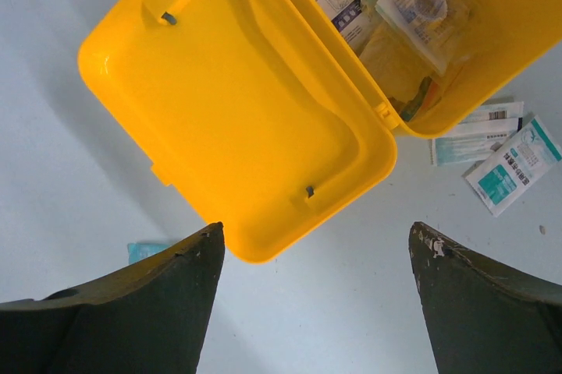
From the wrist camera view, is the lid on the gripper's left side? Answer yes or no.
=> yes
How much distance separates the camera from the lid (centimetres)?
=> ~27.0 centimeters
